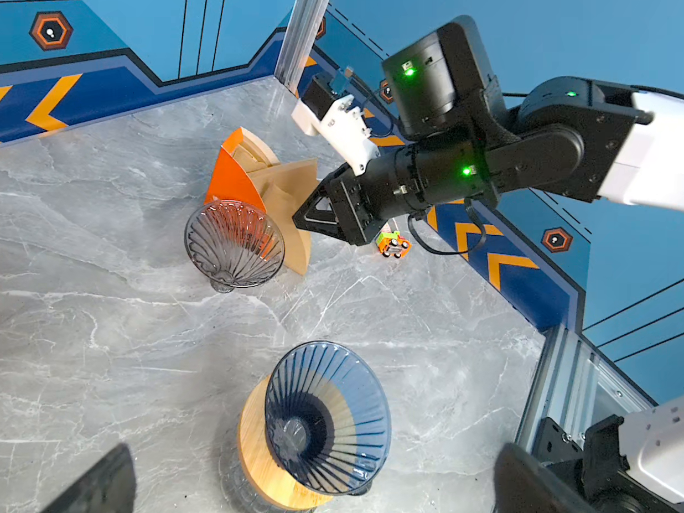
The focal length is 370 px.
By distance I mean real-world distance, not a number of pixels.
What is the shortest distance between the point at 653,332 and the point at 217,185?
28.69 inches

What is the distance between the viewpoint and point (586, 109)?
9.75 inches

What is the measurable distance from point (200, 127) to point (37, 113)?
213 millimetres

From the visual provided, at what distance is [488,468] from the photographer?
0.49 m

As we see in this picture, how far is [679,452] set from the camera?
35.6 cm

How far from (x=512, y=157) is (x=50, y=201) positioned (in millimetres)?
487

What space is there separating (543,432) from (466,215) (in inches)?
14.35

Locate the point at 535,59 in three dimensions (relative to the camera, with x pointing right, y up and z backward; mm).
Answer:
(289, 279, -581)

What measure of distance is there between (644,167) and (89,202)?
537mm

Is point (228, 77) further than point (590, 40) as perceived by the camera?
Yes

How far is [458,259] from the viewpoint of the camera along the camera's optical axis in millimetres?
701

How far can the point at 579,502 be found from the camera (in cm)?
7.6

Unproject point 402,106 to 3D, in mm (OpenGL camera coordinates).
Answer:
(47, 112, -300)

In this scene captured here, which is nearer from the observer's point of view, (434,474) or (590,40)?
(434,474)

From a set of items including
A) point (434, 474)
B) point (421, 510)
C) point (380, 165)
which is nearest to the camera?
point (380, 165)

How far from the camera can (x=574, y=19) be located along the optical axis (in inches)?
21.21

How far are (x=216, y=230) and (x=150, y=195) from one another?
0.418 feet

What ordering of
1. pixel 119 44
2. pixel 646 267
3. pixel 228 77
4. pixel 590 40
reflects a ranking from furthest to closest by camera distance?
pixel 228 77, pixel 646 267, pixel 590 40, pixel 119 44

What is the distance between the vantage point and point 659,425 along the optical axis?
378mm

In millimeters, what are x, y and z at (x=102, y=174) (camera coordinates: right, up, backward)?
(-315, 101, -465)

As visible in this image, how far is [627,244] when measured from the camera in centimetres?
61.9

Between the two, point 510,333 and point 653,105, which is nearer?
point 653,105

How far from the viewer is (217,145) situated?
584 mm
